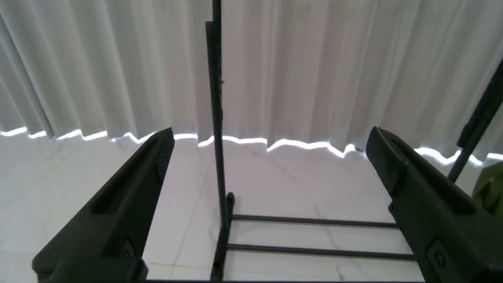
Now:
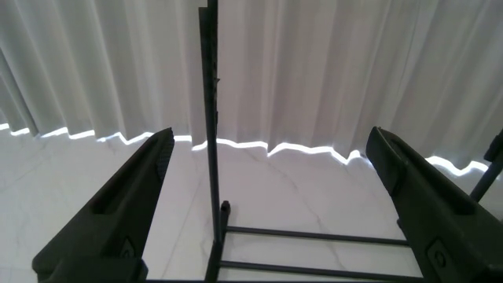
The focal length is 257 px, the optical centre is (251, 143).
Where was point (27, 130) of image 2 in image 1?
[44, 133]
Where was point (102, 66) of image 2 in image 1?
[113, 71]
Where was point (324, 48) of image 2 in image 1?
[318, 50]
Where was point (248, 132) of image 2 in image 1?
[250, 129]
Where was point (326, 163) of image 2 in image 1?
[323, 157]
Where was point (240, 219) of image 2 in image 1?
[243, 208]
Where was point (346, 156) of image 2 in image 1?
[342, 150]
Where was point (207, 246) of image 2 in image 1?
[215, 232]
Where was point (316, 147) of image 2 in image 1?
[313, 142]
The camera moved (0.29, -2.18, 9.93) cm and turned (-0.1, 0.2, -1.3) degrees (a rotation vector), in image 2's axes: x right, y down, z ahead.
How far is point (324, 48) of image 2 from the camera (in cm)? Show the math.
In image 1: (318, 50)
Lens distortion: small
Without the rotation = (318, 50) rotated by (0.1, -0.2, 1.3) degrees = (319, 51)
Parallax in x = 319 - 324 = -5 px, too small to triangulate
Depth by eye ≈ 115.4 cm
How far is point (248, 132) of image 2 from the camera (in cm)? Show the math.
In image 1: (250, 129)
Lens distortion: small
Without the rotation = (250, 129) rotated by (0.1, -0.2, 1.3) degrees = (249, 129)
Parallax in y = 129 - 132 = -3 px, too small to triangulate
Depth by eye ≈ 141.4 cm
